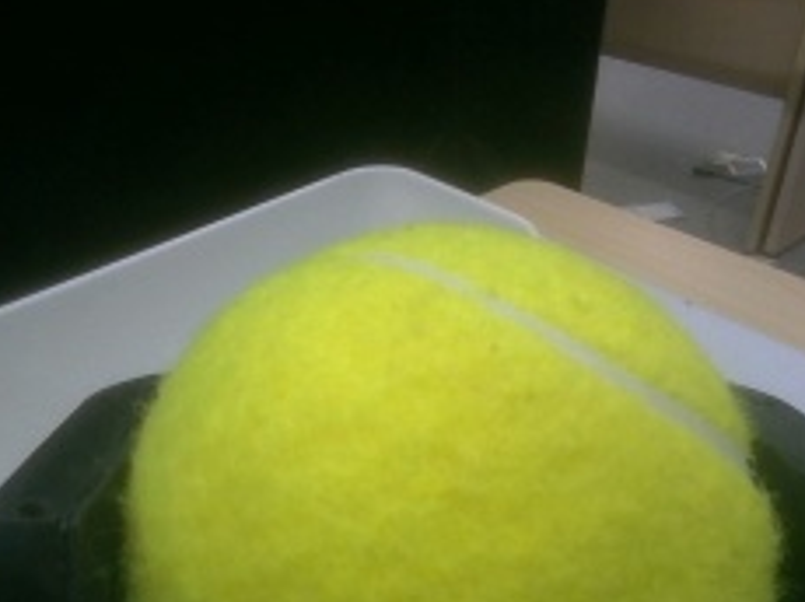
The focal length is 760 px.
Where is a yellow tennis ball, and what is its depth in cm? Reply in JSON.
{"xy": [456, 533], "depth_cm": 5.8}
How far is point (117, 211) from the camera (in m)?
1.200
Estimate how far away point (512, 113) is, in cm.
147.1
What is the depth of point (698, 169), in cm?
202.5
